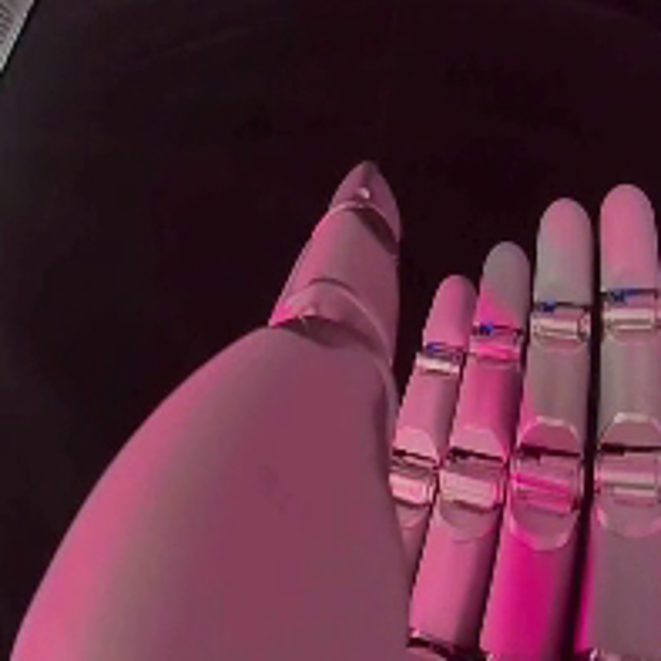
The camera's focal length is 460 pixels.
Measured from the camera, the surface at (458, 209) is 61 centimeters away.
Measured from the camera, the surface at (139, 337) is 71 centimeters away.
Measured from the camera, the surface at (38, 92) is 103 centimeters away.
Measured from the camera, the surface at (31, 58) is 111 centimeters away.
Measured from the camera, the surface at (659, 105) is 56 centimeters away.
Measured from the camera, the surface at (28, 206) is 90 centimeters away.
